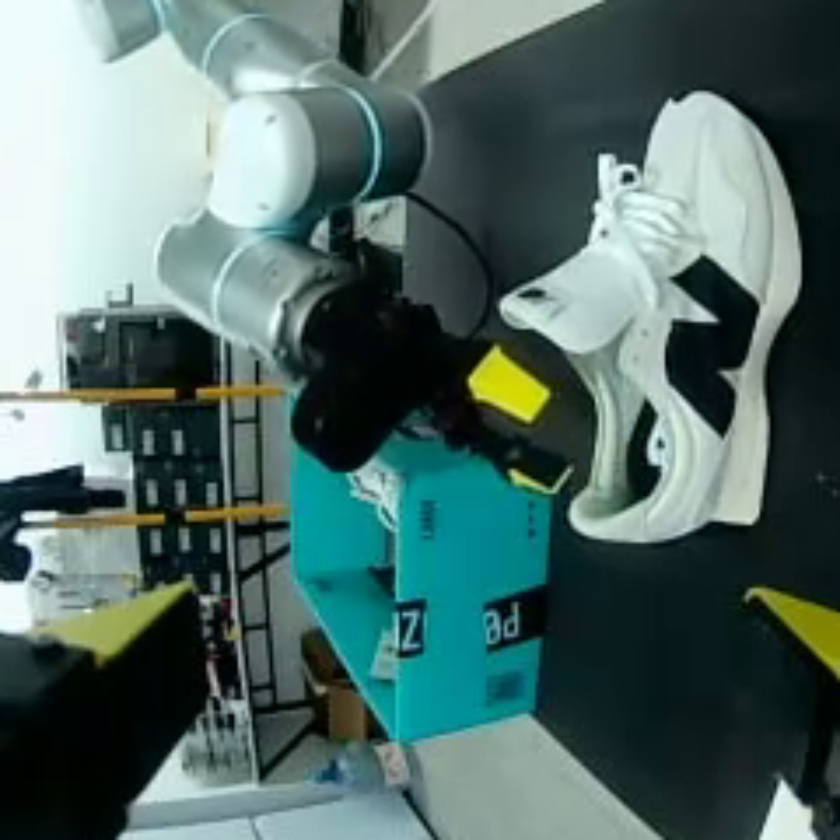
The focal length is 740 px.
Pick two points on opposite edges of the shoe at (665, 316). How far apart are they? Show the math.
Actual size ≈ 25.2 cm
Edges: (613, 157), (734, 523)
Size in pixels = √((734 - 613)² + (523 - 157)²) = 385 px
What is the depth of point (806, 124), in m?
0.406
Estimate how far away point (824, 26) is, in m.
0.384
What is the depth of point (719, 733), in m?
0.476
